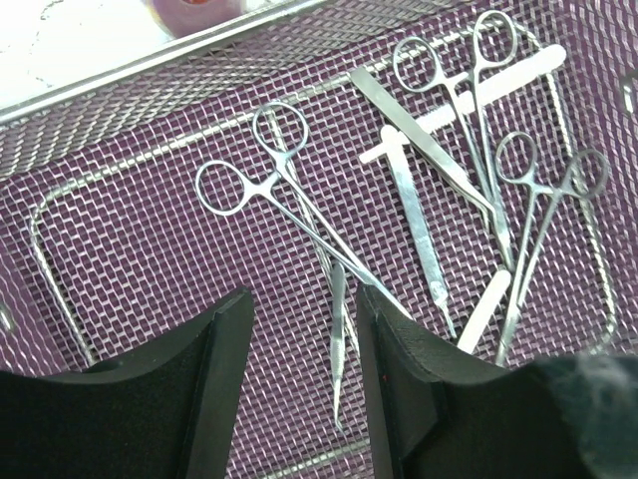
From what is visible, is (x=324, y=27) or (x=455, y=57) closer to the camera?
(x=324, y=27)

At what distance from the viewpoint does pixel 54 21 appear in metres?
0.20

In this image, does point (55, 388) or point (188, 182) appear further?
point (188, 182)

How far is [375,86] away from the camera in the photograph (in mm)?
210

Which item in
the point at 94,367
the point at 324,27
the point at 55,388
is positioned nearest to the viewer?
the point at 55,388

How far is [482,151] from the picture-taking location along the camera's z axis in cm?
21.7

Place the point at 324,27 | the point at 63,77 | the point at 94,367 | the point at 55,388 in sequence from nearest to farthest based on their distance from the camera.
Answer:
the point at 55,388 < the point at 94,367 < the point at 324,27 < the point at 63,77

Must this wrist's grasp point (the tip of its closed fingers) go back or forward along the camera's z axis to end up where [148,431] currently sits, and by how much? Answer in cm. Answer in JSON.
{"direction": "back", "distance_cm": 9.3}

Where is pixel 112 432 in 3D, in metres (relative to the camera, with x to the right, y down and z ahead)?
(-0.028, 0.025, 0.052)

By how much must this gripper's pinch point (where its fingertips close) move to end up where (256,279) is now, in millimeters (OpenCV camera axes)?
(-31, 2, 76)

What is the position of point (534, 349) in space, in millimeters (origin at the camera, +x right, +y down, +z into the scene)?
(131, 65, 240)

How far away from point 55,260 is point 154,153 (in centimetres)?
8.4

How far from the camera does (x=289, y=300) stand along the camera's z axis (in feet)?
0.75

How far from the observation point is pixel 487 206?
21.1 cm

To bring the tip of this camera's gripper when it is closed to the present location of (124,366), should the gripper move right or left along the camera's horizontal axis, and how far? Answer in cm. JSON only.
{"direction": "left", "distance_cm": 3.0}

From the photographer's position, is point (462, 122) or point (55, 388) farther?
point (462, 122)

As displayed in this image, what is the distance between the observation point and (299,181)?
0.720 feet

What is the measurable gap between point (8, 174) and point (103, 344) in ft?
0.34

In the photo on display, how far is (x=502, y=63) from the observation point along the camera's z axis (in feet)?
0.69

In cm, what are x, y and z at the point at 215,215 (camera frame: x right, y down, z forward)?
(-6.0, -1.7, 21.8)

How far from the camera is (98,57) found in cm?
20.8

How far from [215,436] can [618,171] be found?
0.24m

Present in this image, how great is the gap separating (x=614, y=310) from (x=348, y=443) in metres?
0.18

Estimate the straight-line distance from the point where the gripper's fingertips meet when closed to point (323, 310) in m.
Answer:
0.09

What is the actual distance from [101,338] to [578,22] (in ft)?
1.05

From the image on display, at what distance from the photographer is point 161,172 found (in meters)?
0.21

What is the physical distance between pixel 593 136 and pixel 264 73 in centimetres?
18.8
